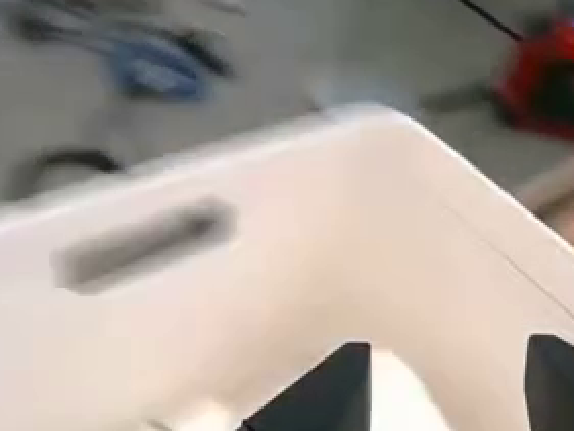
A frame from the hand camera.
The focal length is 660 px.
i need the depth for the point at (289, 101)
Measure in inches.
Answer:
83.0
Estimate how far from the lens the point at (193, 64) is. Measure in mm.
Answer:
2150
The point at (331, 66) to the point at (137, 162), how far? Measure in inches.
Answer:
32.9
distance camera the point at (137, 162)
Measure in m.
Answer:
1.777
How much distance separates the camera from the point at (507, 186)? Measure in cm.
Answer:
199.0
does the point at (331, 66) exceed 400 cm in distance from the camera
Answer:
No.
